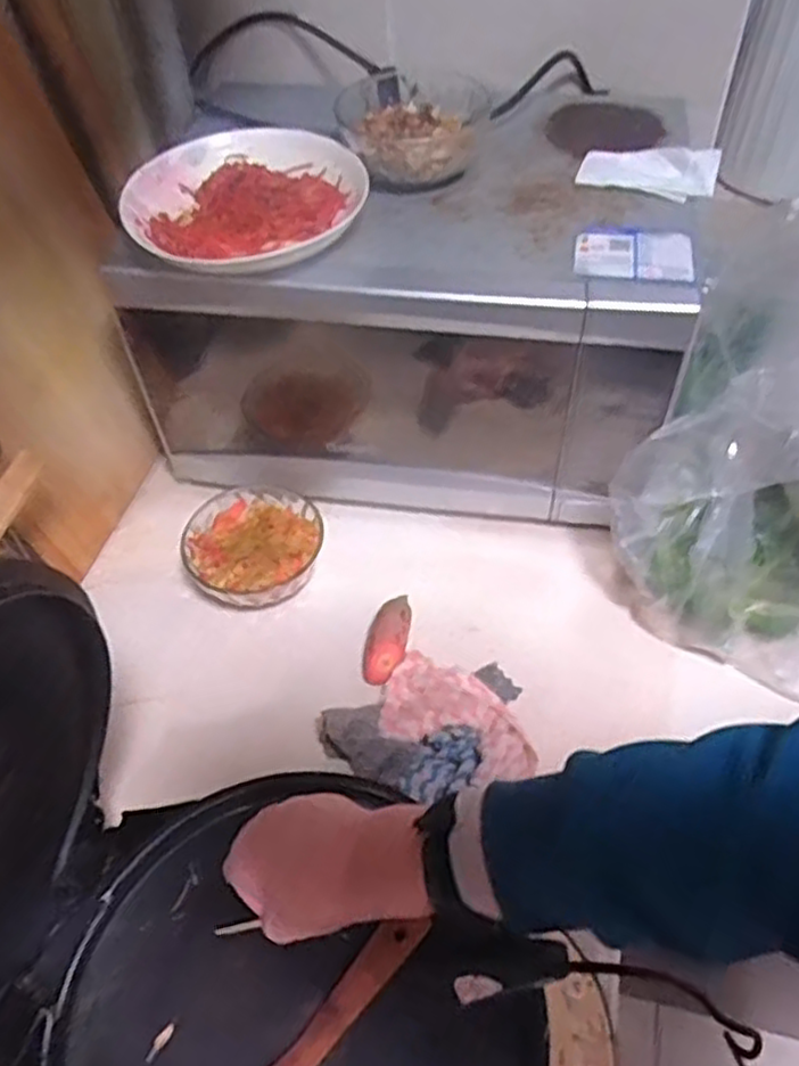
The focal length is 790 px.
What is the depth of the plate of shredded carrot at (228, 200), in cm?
59.3
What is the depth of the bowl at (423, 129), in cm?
63.4
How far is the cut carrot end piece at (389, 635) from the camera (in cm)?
65.9
